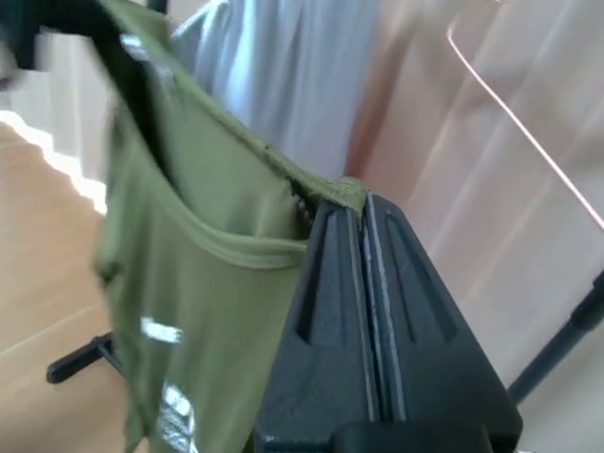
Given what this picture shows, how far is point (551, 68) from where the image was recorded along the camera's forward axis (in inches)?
23.79

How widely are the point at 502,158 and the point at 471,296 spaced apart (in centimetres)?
28.0

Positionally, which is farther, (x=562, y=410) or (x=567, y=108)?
(x=562, y=410)

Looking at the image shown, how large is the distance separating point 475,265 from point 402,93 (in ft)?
1.103

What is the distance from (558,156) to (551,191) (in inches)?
2.30

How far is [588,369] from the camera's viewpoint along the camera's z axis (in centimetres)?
78.0

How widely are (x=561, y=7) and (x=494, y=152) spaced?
217 millimetres

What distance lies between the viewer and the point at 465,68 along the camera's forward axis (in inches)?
26.18

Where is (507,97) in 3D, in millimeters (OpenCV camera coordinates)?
(309, -193, 652)

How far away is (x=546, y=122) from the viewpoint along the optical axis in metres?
0.639

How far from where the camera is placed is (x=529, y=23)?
23.44 inches

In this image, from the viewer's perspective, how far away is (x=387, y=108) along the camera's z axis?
2.495 ft

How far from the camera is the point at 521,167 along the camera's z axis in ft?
2.246

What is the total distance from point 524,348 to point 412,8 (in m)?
0.636

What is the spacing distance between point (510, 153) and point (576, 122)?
0.100 metres

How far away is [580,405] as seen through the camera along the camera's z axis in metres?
0.825

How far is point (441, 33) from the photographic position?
0.661 m

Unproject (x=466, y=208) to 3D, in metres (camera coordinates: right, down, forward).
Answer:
(0.289, -0.031, 0.764)

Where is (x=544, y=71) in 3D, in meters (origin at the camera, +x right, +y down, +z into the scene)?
(0.344, -0.219, 0.610)
